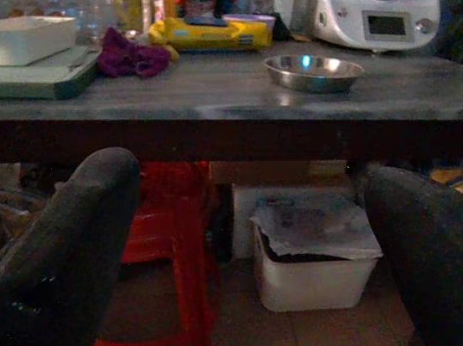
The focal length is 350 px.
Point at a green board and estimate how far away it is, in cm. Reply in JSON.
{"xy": [24, 83], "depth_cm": 43.3}
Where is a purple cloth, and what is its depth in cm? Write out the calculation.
Position in the image: (130, 59)
Edge pixels: (101, 49), (162, 71)
Span in pixels = √((162 - 101)² + (71 - 49)²) = 65 px
Actual span ≈ 10.8 cm
Depth = focal length × actual span / span in pixels = 350 × 10.8 / 65 = 58.2 cm
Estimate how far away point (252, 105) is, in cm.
46.3
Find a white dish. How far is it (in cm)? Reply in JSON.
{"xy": [15, 39], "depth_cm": 48.1}
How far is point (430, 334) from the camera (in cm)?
7.2
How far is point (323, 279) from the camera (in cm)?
94.2
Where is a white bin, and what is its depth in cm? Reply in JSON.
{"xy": [317, 259], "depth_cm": 90.8}
